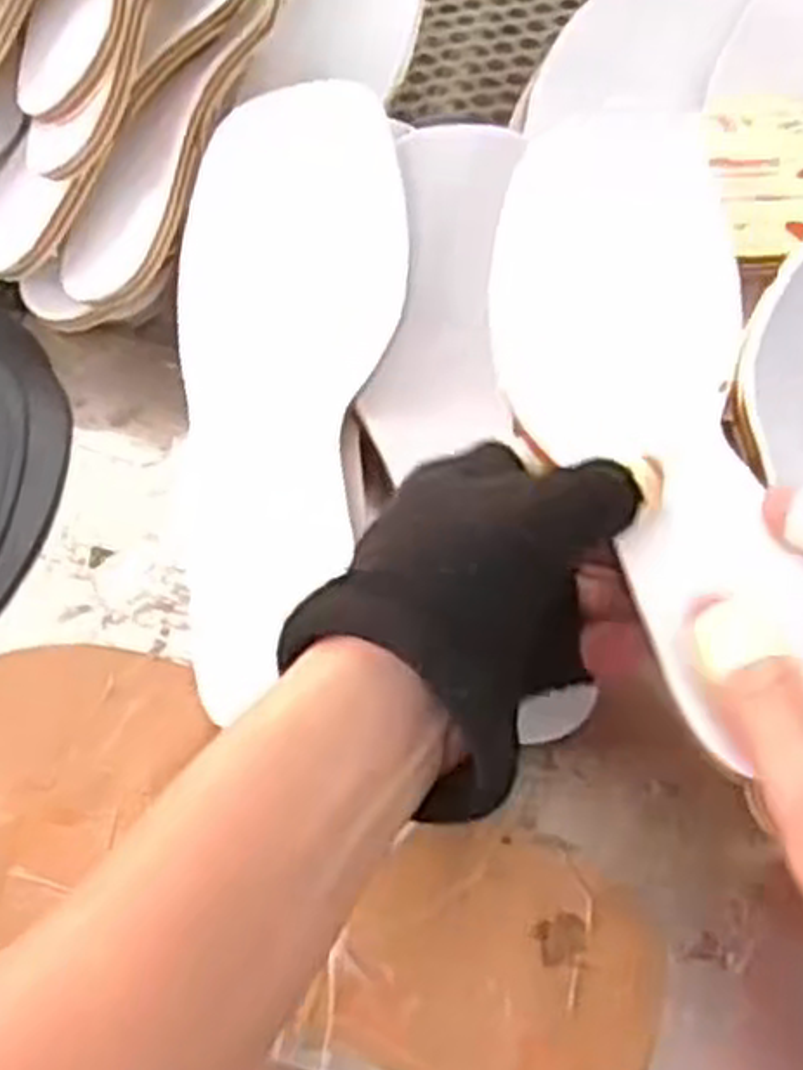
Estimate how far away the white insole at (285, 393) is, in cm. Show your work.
Opposite edges: (265, 93), (265, 689)
Real size ≈ 20.9 cm
Apparent size = 689 - 93 = 596 px
Focal length ≈ 1220 px
Distance = focal length × real size / apparent size = 1220 × 20.9 / 596 = 42.8 cm
